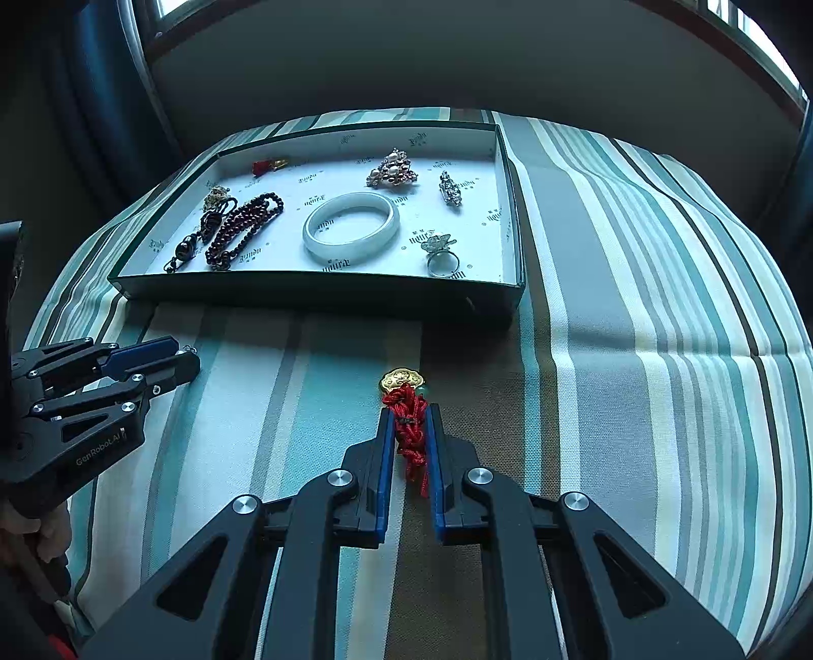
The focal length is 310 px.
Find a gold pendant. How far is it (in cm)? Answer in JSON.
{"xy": [400, 380], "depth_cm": 14.0}
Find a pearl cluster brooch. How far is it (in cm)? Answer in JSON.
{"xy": [393, 173], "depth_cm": 22.3}
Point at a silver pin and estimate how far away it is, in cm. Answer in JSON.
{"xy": [451, 189], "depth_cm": 21.4}
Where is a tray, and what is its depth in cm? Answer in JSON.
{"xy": [315, 292], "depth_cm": 15.3}
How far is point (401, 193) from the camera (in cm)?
22.9
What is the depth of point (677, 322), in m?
0.149
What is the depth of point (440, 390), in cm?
14.3
